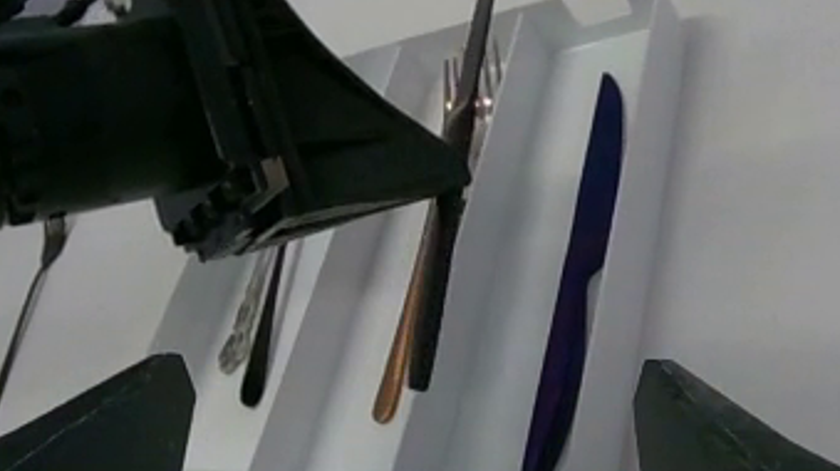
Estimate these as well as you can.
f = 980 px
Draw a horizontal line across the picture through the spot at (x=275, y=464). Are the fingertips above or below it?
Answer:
Above.
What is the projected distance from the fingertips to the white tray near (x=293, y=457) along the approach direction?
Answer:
13.6 cm.
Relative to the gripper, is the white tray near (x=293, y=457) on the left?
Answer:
Yes.
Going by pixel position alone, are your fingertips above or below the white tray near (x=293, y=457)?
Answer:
Above.
